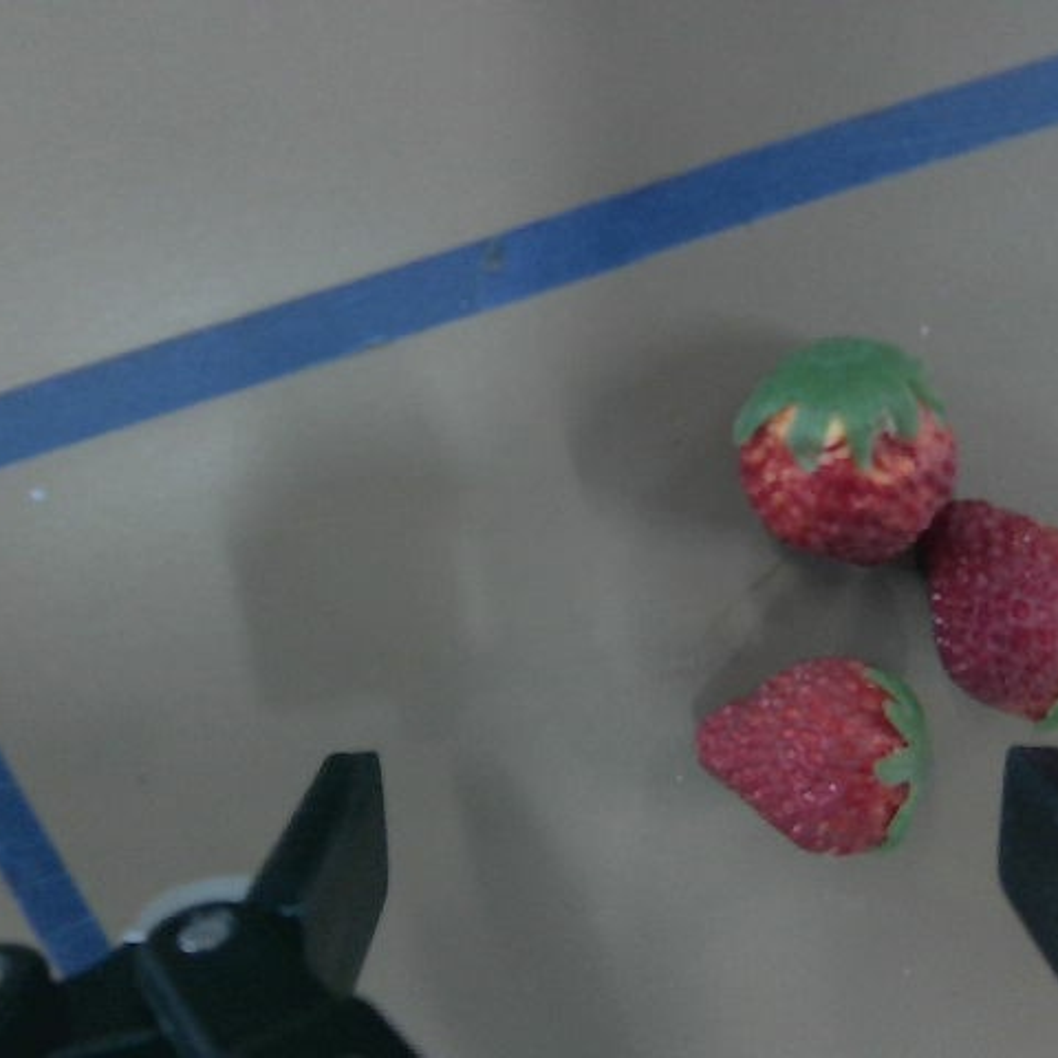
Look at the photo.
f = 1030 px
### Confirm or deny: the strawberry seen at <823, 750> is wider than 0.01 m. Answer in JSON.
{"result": true}

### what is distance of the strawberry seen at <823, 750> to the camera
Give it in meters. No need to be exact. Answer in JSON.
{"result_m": 0.16}

